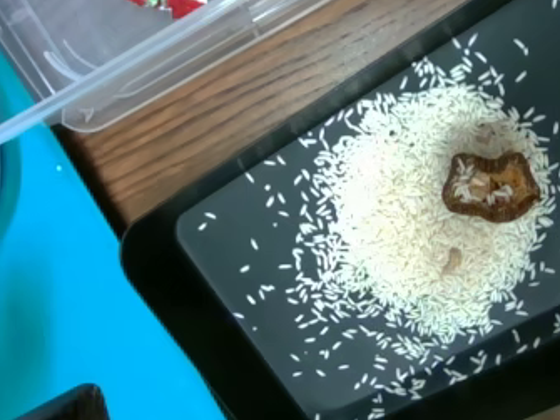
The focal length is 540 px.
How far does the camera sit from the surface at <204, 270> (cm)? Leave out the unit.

32.3

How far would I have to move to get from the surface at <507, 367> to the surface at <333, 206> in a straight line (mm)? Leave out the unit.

133

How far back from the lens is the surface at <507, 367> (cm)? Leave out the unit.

28.6

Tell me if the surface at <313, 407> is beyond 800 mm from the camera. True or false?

False.

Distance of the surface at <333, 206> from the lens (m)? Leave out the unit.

0.289

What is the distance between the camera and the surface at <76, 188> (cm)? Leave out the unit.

32.9

